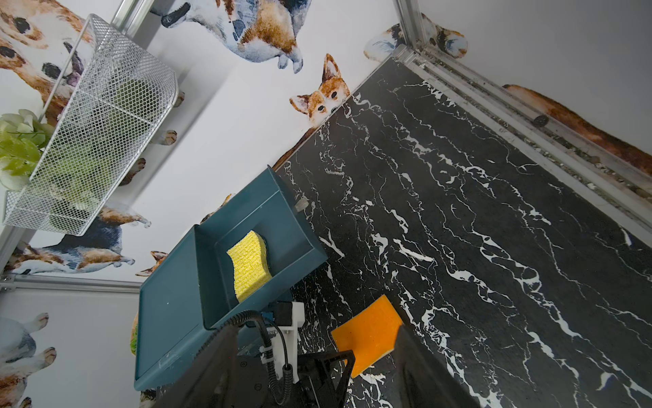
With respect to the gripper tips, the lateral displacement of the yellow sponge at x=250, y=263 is 11.6 cm left.
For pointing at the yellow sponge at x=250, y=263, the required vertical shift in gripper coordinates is down.
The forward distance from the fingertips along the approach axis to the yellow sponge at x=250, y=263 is 24.6 cm.
